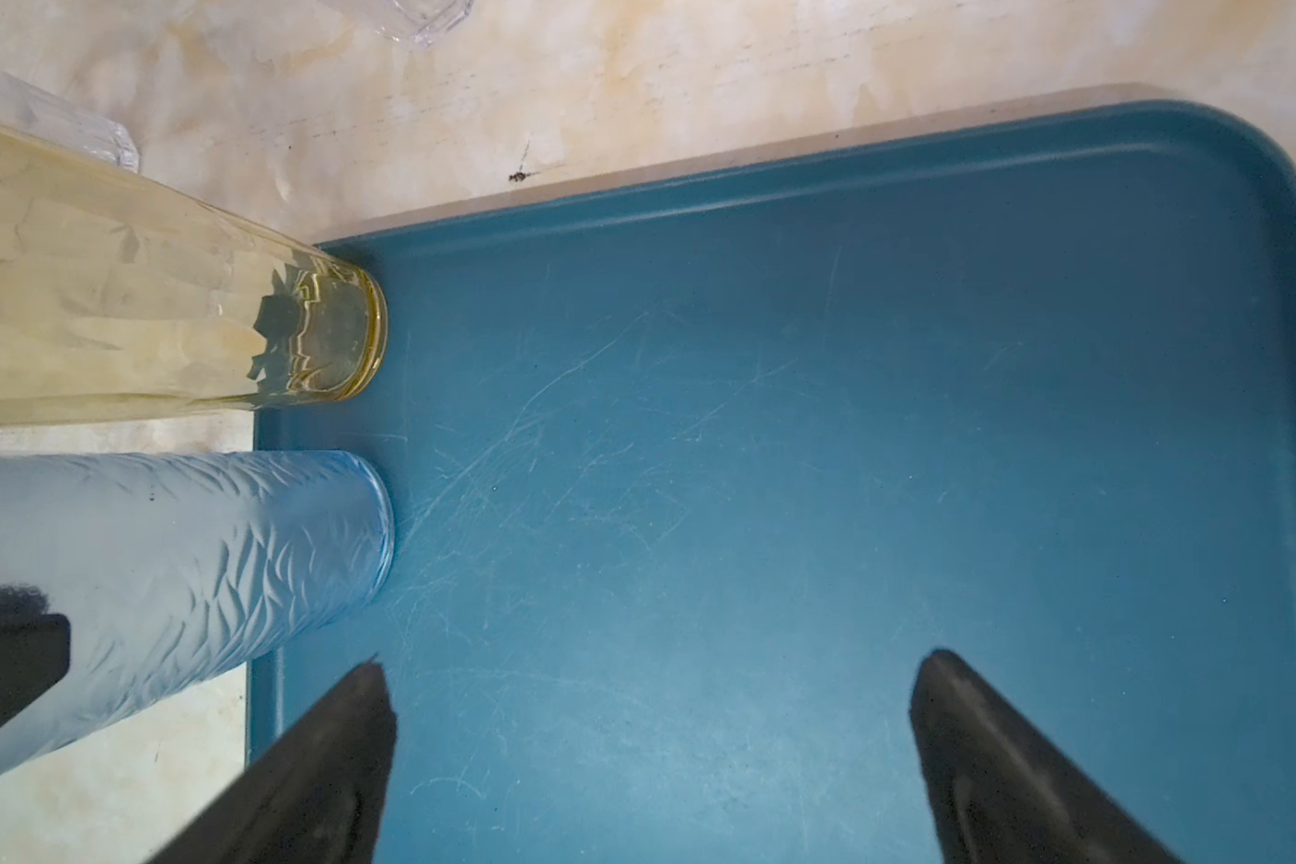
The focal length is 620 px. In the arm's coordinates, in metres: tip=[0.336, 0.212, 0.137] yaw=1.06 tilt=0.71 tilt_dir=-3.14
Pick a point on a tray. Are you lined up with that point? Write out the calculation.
Tray: at (942, 432)
Where the gripper would land if lowered vertically: (801, 561)
Error right in the image ≈ 0.045 m
Error up in the image ≈ 0.040 m
Image right, in the arm's axes = (cos(yaw), sin(yaw)) = (cos(1.06), sin(1.06)) = (0.489, 0.872)
Image up, in the arm's axes = (-sin(yaw), cos(yaw)) = (-0.872, 0.489)
Move = error right · image right + error up · image up = 0.045 · (0.489, 0.872) + 0.040 · (-0.872, 0.489) = (-0.013, 0.059) m
Target = tip + move = (0.336, 0.212) + (-0.013, 0.059) = (0.323, 0.271) m
Distance to move = √((-0.013)² + 0.059²) = 0.060 m
Lined up (within 0.02 m)? 0.060 ≥ 0.02, so no
